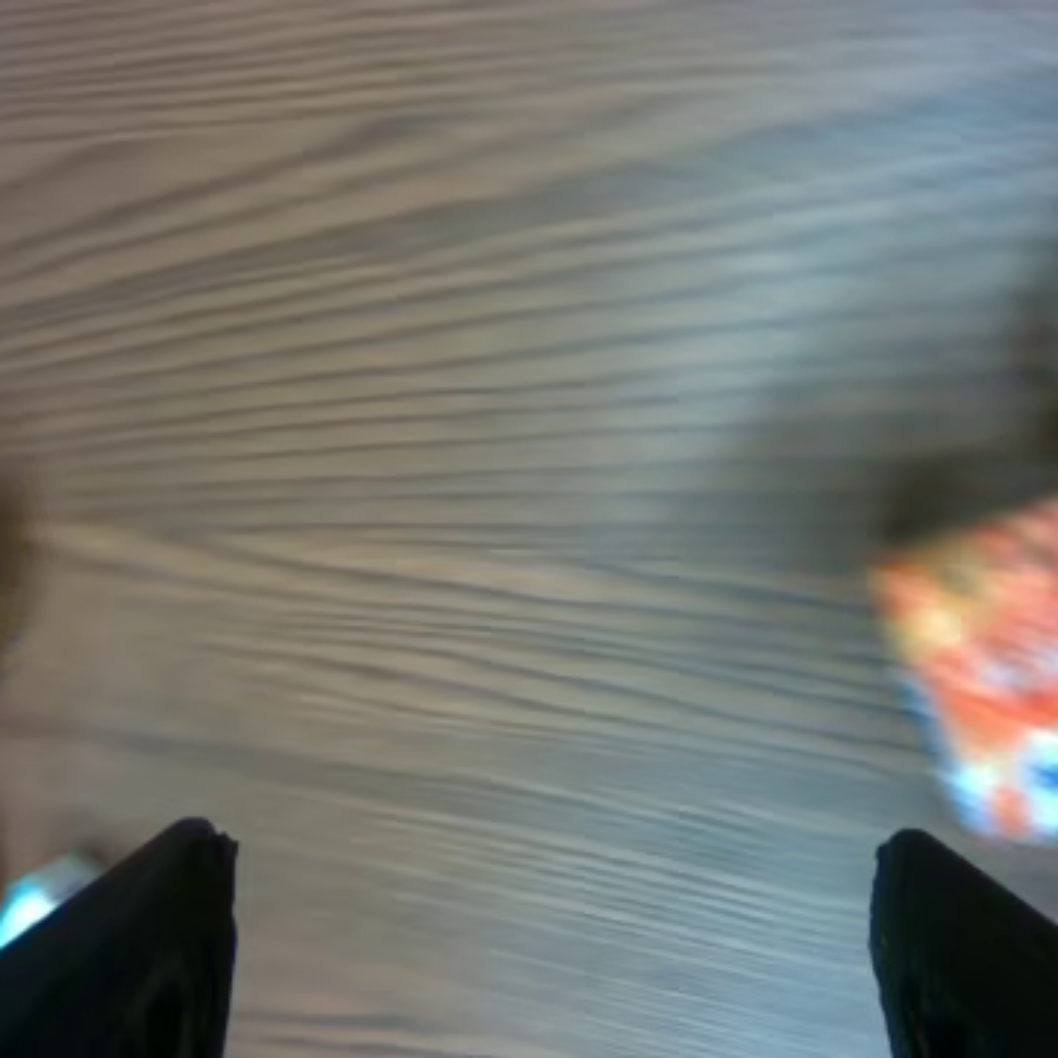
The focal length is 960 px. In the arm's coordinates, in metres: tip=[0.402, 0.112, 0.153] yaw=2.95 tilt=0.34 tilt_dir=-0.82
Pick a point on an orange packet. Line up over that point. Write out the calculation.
Orange packet: at (1033, 636)
Where the gripper would land: (754, 522)
Offset right in the image: about 0.064 m
Offset up in the image: about -0.014 m
Image right, in the arm's axes = (cos(yaw), sin(yaw)) = (cos(2.95), sin(2.95)) = (-0.982, 0.190)
Image up, in the arm's axes = (-sin(yaw), cos(yaw)) = (-0.190, -0.982)
Move = offset right * image right + offset up * image up = 0.064 * (-0.982, 0.190) + (-0.014) * (-0.190, -0.982) = (-0.060, 0.026) m
Goal = tip + move = (0.402, 0.112) + (-0.060, 0.026) = (0.342, 0.138) m
Length of the move = sqrt((-0.060)^2 + 0.026^2) = 0.065 m
Lined up already (within 0.02 m)? 0.065 >= 0.02, so no
